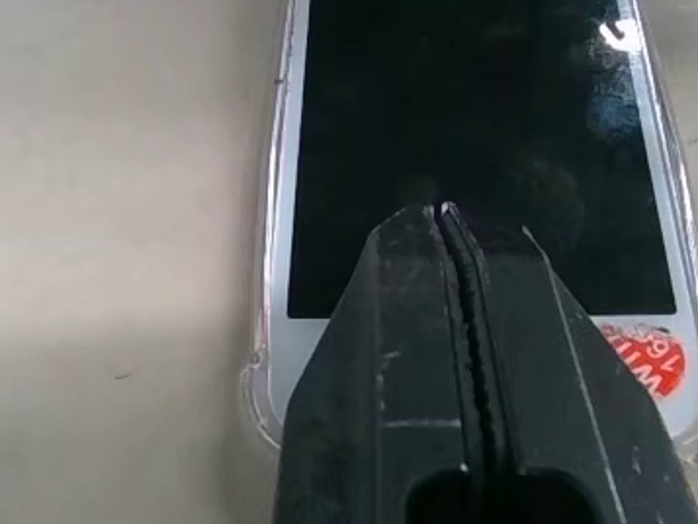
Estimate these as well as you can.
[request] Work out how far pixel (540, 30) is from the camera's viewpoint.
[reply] Approx. 4.8 in.
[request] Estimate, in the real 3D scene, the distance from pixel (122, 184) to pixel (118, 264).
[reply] Approx. 0.6 in.
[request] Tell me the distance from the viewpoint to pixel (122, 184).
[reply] Approx. 5.0 in.
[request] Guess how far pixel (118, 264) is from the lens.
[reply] Approx. 4.7 in.
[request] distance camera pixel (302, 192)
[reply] Approx. 4.5 in.
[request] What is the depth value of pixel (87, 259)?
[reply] Approx. 4.7 in.
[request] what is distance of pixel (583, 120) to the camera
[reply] Approx. 4.5 in.
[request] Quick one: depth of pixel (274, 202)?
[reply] Approx. 4.5 in.
